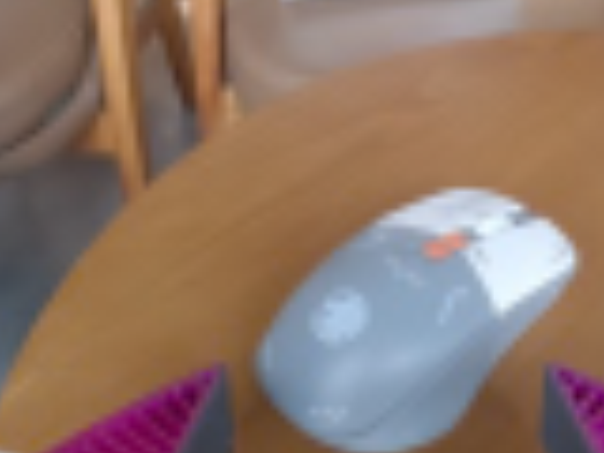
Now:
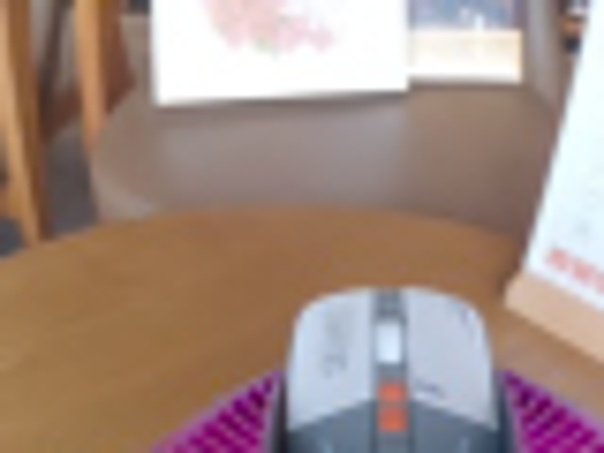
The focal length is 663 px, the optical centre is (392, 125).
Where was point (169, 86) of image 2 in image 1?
out of view
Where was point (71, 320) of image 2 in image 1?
[388, 141]
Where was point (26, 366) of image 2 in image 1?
[360, 192]
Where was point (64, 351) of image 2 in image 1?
[399, 168]
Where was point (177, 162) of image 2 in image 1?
[335, 44]
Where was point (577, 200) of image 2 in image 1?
out of view
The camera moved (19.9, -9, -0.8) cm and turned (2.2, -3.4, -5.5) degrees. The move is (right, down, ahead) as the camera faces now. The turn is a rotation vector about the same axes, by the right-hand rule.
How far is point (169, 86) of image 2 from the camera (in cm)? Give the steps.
In image 1: out of view, so can't triangulate
Depth by eye: about 68.8 cm
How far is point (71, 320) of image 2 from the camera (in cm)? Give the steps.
In image 1: (388, 141)
Lens distortion: too large to triangulate
Depth by eye: about 33.4 cm
